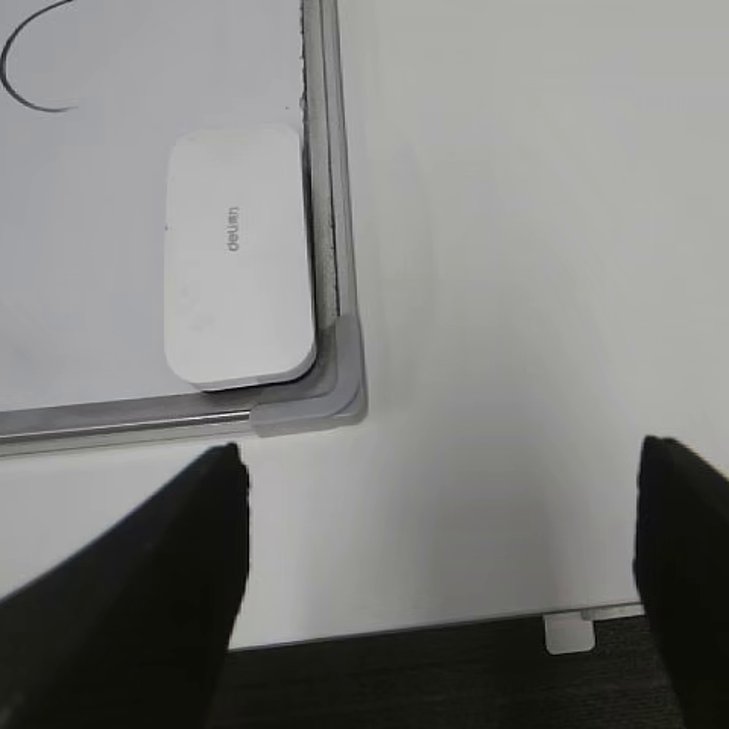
Operator: Can you estimate how wide the eraser actually is?
Robot: about 62 millimeters
Operator: In this picture, how far from the camera is the eraser?
Robot: about 323 millimeters
